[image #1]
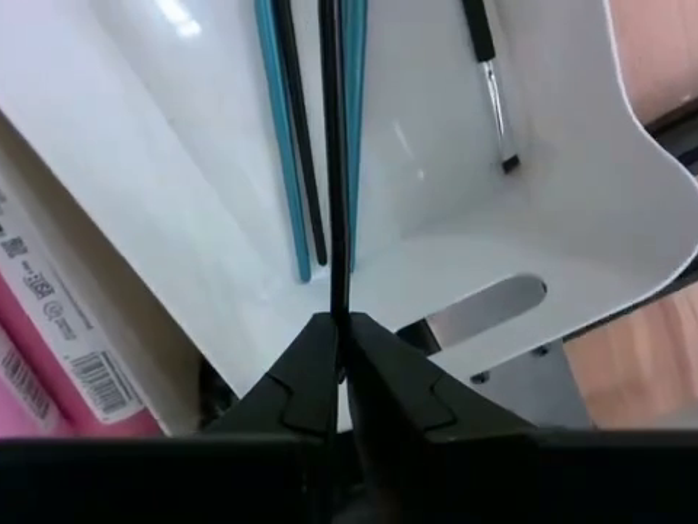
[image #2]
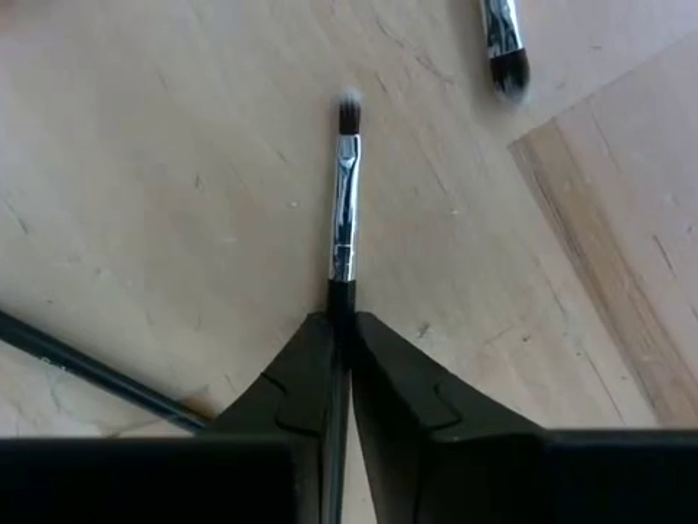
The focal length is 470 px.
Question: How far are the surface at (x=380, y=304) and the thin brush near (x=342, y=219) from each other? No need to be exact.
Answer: 21 mm

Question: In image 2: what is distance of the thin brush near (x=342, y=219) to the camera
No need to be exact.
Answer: 99 mm

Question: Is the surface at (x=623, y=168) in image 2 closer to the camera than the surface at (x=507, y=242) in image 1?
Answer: yep

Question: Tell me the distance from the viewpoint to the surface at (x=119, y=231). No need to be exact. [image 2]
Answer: 100 mm

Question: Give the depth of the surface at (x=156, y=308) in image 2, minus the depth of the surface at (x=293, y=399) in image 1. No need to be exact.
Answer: 38 mm

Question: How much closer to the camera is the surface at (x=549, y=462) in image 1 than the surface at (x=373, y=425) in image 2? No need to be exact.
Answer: 53 mm

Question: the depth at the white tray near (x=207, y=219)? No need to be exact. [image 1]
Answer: 184 mm

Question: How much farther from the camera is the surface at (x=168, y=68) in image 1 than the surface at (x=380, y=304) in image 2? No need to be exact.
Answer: 58 mm

